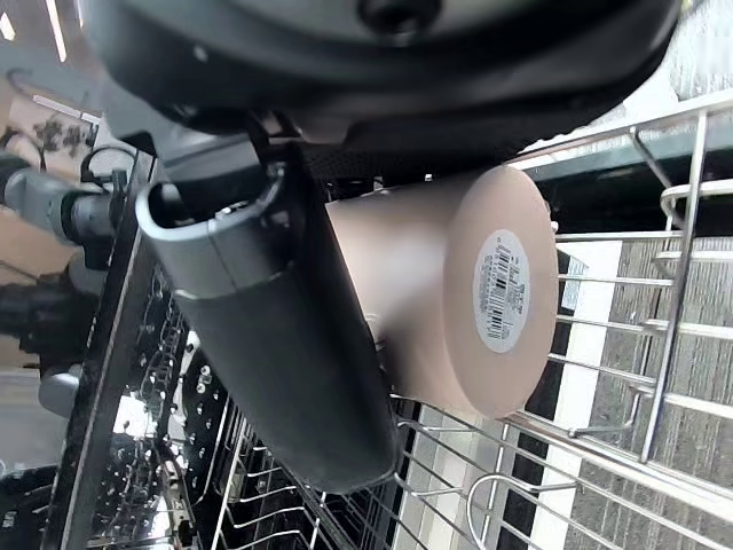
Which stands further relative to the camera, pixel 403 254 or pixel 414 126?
pixel 403 254

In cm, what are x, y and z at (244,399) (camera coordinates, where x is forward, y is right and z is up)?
(6.6, -2.3, -2.2)

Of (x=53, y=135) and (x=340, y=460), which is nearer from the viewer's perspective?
(x=340, y=460)

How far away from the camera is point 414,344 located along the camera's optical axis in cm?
8.4

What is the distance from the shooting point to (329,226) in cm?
6.2

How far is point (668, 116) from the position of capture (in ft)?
0.456

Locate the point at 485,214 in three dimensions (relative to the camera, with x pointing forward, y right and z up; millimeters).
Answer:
(85, 29, 18)

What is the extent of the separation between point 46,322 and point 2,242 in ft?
0.137

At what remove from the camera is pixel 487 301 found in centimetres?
8.5

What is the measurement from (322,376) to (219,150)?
0.042 m

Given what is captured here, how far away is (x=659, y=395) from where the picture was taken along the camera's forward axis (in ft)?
0.319

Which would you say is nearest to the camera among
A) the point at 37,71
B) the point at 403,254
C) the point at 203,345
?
the point at 203,345

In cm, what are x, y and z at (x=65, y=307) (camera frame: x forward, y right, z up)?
(17.3, -15.1, -1.1)

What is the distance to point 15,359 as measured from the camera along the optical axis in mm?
162

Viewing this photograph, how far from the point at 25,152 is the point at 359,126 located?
20.2cm

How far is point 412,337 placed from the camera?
84mm

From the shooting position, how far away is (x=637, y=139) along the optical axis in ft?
0.527

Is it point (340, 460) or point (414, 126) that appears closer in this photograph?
point (414, 126)

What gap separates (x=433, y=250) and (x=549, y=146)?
12.9 cm

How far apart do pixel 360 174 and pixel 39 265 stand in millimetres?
179

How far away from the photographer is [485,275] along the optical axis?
8.4 centimetres

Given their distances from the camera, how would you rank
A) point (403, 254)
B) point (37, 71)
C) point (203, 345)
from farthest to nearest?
point (37, 71), point (403, 254), point (203, 345)
